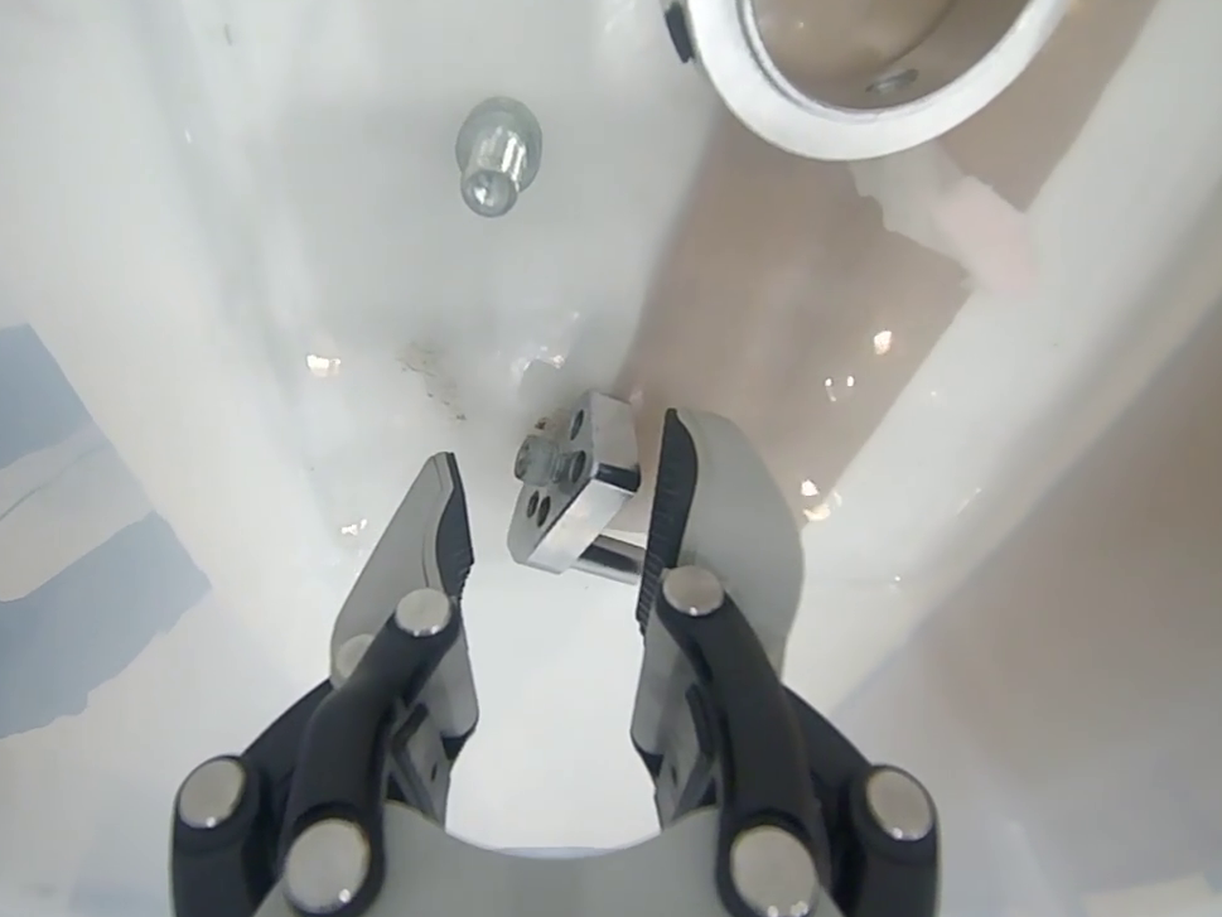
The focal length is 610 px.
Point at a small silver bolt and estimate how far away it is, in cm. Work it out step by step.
Pixel: (497, 158)
Endpoints: (455, 157), (540, 157)
Size in the image = 540 - 455 = 85 px
Real size: about 1.3 cm
Depth = focal length * real size / size in the image = 610 * 1.3 / 85 = 9.3 cm
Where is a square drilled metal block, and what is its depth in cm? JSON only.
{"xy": [573, 495], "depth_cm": 11.6}
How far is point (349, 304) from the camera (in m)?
0.113
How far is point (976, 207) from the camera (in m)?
0.104
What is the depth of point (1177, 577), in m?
0.124
